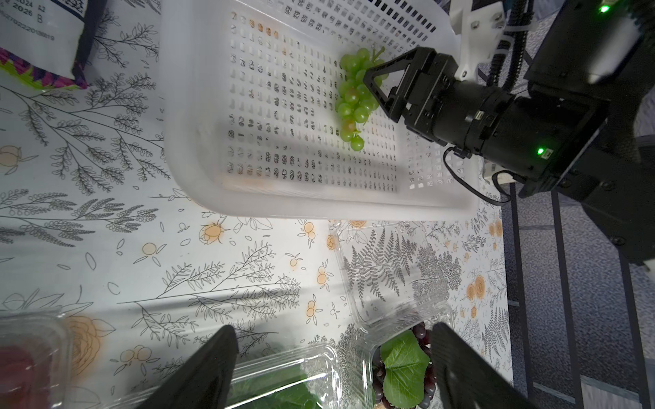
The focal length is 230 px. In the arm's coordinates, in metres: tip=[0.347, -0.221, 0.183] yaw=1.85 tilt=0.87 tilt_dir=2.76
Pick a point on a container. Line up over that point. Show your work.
Container: at (246, 395)
Where the gripper would land: (233, 284)
Error right in the picture: about 0.005 m
Error up in the picture: about -0.074 m
Picture right, in the arm's axes = (cos(yaw), sin(yaw)) = (cos(1.85), sin(1.85)) = (-0.276, 0.961)
Picture up, in the arm's axes = (-sin(yaw), cos(yaw)) = (-0.961, -0.276)
Move = error right * picture right + error up * picture up = 0.005 * (-0.276, 0.961) + (-0.074) * (-0.961, -0.276) = (0.070, 0.025) m
Target = tip + move = (0.347, -0.221) + (0.070, 0.025) = (0.417, -0.196) m
Length of the move = sqrt(0.070^2 + 0.025^2) = 0.074 m
Lined up already (within 0.02 m)? 0.074 >= 0.02, so no
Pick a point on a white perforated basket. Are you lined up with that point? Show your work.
White perforated basket: at (258, 156)
Where the gripper would land: (233, 284)
Error right in the picture: about 0.015 m
Error up in the picture: about 0.125 m
Picture right, in the arm's axes = (cos(yaw), sin(yaw)) = (cos(1.85), sin(1.85)) = (-0.276, 0.961)
Picture up, in the arm's axes = (-sin(yaw), cos(yaw)) = (-0.961, -0.276)
Move = error right * picture right + error up * picture up = 0.015 * (-0.276, 0.961) + 0.125 * (-0.961, -0.276) = (-0.124, -0.020) m
Target = tip + move = (0.347, -0.221) + (-0.124, -0.020) = (0.223, -0.241) m
Length of the move = sqrt((-0.124)^2 + (-0.020)^2) = 0.126 m
Lined up (within 0.02 m)? 0.126 >= 0.02, so no
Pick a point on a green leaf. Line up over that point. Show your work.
Green leaf: at (406, 360)
Where the gripper would land: (233, 284)
Error right in the picture: about 0.185 m
Error up in the picture: about -0.089 m
Picture right, in the arm's axes = (cos(yaw), sin(yaw)) = (cos(1.85), sin(1.85)) = (-0.276, 0.961)
Picture up, in the arm's axes = (-sin(yaw), cos(yaw)) = (-0.961, -0.276)
Move = error right * picture right + error up * picture up = 0.185 * (-0.276, 0.961) + (-0.089) * (-0.961, -0.276) = (0.034, 0.202) m
Target = tip + move = (0.347, -0.221) + (0.034, 0.202) = (0.381, -0.019) m
Length of the move = sqrt(0.034^2 + 0.202^2) = 0.205 m
Lined up already (within 0.02 m)? 0.205 >= 0.02, so no
